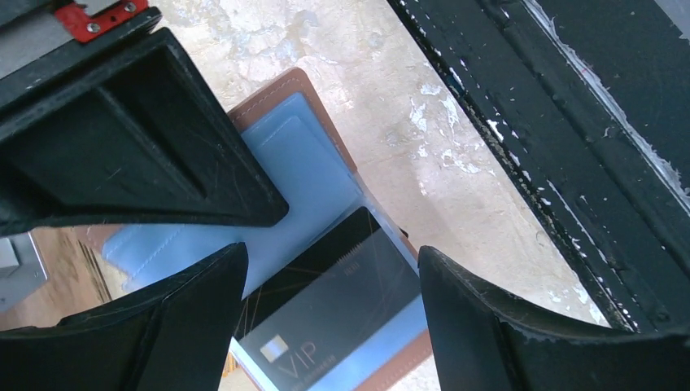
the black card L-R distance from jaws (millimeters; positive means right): -7
